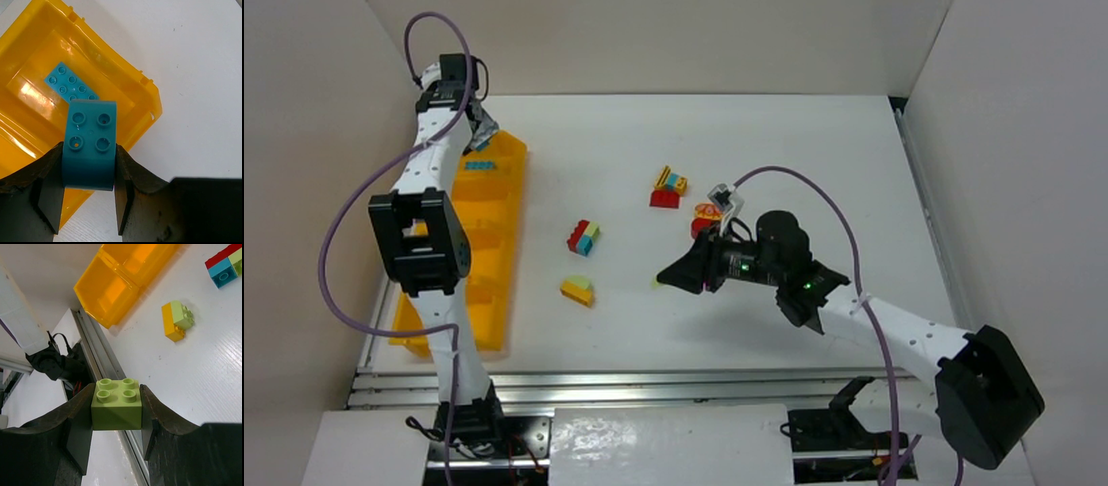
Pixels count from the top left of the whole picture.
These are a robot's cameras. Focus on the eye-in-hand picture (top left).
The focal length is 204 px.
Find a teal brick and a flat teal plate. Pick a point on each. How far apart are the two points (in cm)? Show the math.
Teal brick: pixel (90, 141), depth ≈ 12.6 cm
Flat teal plate: pixel (71, 88), depth ≈ 24.3 cm
Gap across the image ≈ 6.0 cm
Depth gap = 24.3 - 12.6 = 11.7 cm
Total distance = sqrt(gap across the image^2 + depth gap^2) = sqrt(6.0^2 + 11.7^2) = 13.1 cm
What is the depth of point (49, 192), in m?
0.096
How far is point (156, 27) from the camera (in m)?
0.270
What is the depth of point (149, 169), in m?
0.298
